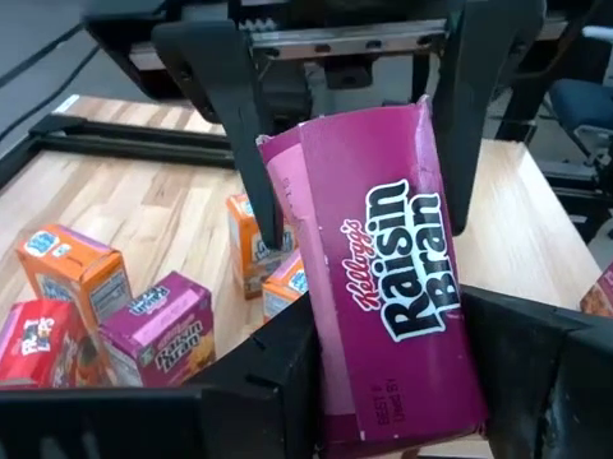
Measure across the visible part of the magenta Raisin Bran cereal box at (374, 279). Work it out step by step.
Physical span ≈ 3.1 cm
Edge pixels: (310, 293), (455, 263)
Apparent span = √((455 - 310)² + (293 - 263)²) = 148 px
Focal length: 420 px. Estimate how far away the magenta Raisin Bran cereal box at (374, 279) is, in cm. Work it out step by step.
Distance = focal length · physical span / apparent span = 420 · 3.1 / 148 = 8.8 cm
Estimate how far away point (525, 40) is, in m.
0.15
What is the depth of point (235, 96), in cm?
14.9
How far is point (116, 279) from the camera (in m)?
0.36
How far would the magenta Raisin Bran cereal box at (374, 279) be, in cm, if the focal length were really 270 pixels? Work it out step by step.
Distance = focal length · physical span / apparent span = 270 · 3.1 / 148 = 5.7 cm
